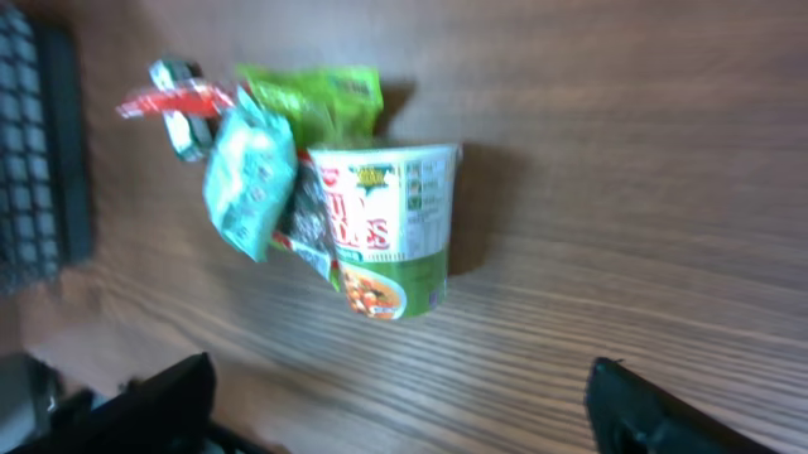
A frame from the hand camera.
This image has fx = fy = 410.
the pale green packet at <254, 159> physical width (centimeters): 7.4
the pale green packet at <254, 159> actual length (centimeters): 10.8
